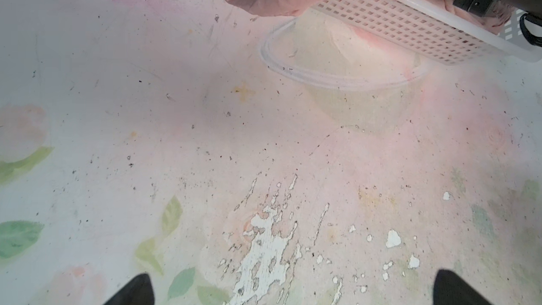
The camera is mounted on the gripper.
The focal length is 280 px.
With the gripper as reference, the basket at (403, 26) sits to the right.
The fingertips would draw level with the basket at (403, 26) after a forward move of 12 inches.
